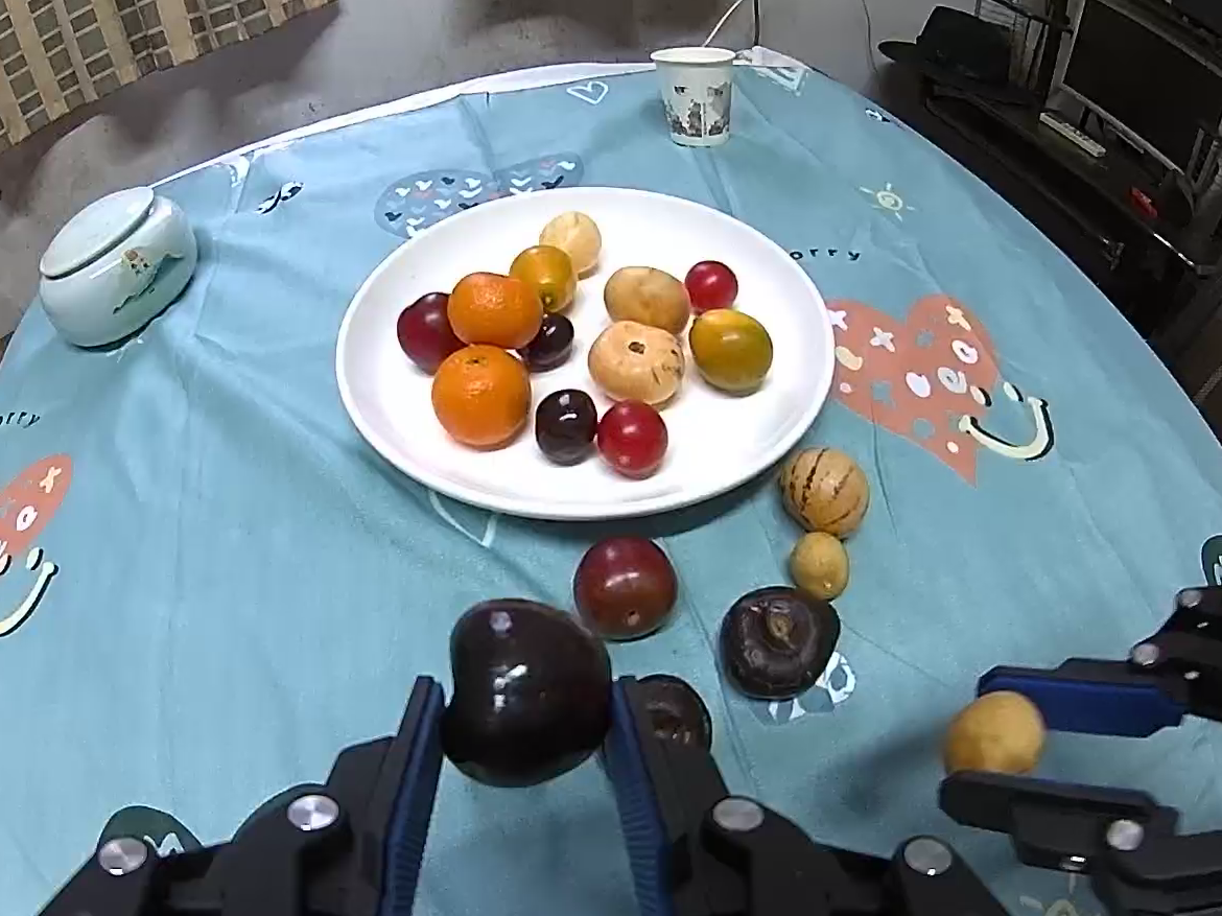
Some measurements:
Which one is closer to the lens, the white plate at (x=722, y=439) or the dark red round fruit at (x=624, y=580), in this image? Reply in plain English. Depth-wise, of the white plate at (x=722, y=439) and the dark red round fruit at (x=624, y=580), the nearer is the dark red round fruit.
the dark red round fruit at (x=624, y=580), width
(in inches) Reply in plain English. To fit around the dark red round fruit at (x=624, y=580), the fingers should spread 1.5 inches.
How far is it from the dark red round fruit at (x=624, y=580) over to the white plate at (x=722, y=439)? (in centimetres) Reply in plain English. The dark red round fruit at (x=624, y=580) and the white plate at (x=722, y=439) are 10.2 centimetres apart.
